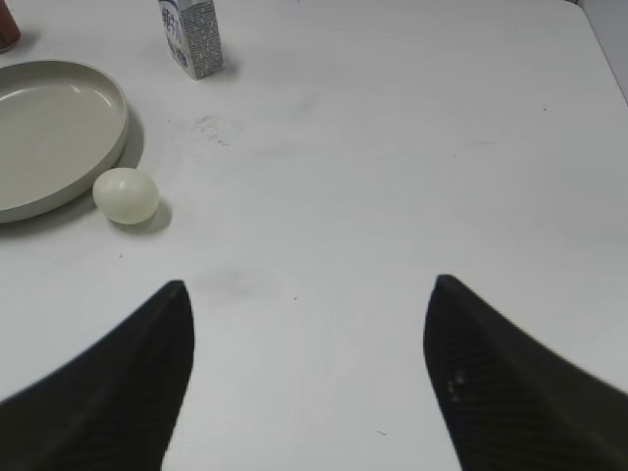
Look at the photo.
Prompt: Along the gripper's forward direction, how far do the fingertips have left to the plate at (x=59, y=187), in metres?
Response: ~0.29 metres

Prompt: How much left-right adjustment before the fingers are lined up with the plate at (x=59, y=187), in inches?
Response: left: 8 inches

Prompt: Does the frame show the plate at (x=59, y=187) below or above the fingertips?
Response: above

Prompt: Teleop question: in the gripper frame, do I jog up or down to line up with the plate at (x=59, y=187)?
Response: down

